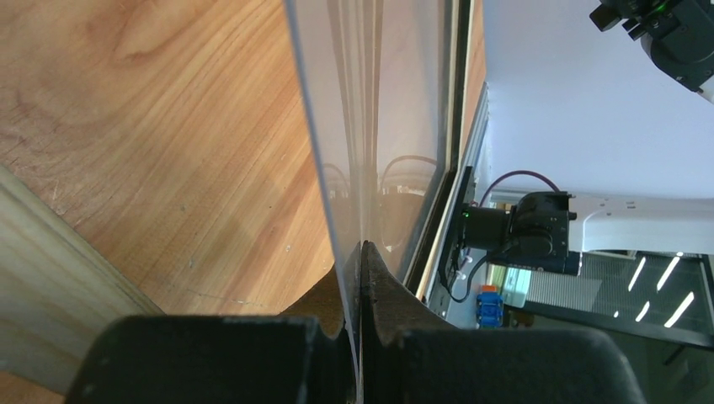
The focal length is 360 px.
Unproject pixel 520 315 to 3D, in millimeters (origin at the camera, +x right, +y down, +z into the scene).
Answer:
(1838, 1282, 4240)

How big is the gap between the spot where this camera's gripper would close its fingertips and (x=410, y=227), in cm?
17.3

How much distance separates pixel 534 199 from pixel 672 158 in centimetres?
41.0

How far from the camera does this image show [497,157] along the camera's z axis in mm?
825

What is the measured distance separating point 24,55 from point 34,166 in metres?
0.025

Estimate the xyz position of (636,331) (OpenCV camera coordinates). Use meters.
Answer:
(2.915, 1.343, 3.850)

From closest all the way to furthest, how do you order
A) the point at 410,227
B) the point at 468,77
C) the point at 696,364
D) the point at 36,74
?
the point at 36,74 → the point at 410,227 → the point at 468,77 → the point at 696,364

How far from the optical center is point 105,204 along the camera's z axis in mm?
101

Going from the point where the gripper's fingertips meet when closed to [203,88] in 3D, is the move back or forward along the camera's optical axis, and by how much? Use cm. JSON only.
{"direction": "back", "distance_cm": 2.3}

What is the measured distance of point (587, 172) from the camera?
0.768 metres

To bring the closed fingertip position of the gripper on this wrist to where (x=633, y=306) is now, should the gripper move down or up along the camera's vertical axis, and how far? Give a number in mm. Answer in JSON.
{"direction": "down", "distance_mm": 1102}

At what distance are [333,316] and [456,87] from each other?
344 millimetres

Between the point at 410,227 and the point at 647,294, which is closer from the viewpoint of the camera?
the point at 410,227

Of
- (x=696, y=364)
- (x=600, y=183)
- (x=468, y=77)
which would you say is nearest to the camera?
(x=468, y=77)

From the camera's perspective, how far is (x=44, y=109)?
8.7cm

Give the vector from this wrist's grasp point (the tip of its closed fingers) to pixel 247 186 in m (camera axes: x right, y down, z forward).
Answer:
(-0.047, -0.025, 0.001)

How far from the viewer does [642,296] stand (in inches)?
157.84

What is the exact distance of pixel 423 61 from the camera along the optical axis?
11.61 inches

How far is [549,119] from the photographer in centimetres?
70.8

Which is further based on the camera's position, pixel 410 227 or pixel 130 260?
pixel 410 227

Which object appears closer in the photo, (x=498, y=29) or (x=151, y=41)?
(x=151, y=41)

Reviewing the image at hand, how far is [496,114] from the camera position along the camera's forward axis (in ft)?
2.428

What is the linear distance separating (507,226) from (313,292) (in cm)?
45.3

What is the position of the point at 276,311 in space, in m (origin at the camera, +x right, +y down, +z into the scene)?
(-0.042, 0.052, 0.177)

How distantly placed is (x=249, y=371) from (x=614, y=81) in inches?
29.80

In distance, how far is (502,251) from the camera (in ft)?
1.610

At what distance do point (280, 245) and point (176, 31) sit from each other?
97mm
